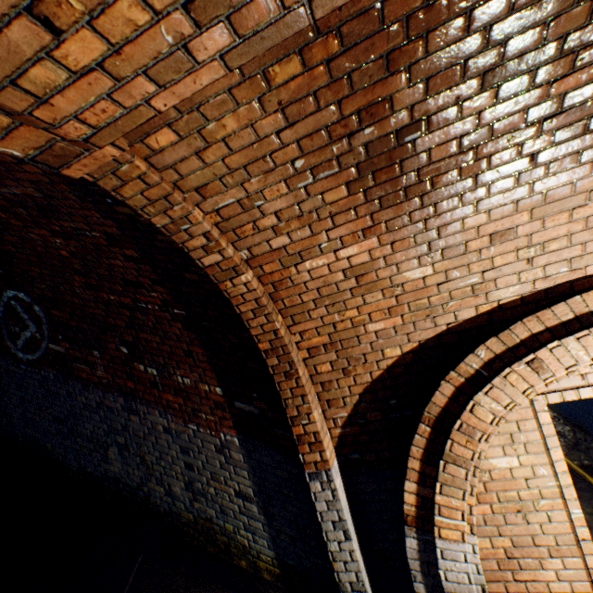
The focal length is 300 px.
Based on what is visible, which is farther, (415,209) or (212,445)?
(212,445)

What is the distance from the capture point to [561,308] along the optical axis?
2074 millimetres

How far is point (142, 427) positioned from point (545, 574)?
4.18 metres

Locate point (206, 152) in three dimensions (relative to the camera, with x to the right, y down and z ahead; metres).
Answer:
(-0.45, -0.72, 1.47)

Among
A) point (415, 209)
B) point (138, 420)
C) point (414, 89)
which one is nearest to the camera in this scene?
point (414, 89)

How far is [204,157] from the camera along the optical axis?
4.92 ft

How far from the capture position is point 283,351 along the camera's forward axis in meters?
2.58

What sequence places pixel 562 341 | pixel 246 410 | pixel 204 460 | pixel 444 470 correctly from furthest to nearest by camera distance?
pixel 204 460, pixel 246 410, pixel 444 470, pixel 562 341

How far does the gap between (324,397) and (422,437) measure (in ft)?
2.88

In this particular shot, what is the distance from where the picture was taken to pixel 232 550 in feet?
10.7

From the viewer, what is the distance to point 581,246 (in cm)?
200

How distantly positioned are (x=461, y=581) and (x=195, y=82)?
140 inches

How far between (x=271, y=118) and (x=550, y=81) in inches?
51.6

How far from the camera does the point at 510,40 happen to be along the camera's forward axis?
47.9 inches

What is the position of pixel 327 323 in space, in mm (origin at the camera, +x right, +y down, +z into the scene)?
(267, 235, 2553)

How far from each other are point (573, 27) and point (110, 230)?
9.73 feet

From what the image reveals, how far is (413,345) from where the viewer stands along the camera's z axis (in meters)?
2.50

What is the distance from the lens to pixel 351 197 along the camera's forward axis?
183 centimetres

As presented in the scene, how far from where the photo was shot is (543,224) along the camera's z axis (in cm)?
194

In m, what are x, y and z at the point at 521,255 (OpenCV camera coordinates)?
(1.57, -0.29, 2.07)

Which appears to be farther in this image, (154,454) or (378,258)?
(154,454)

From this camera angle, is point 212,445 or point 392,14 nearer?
point 392,14

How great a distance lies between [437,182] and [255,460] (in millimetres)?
3045
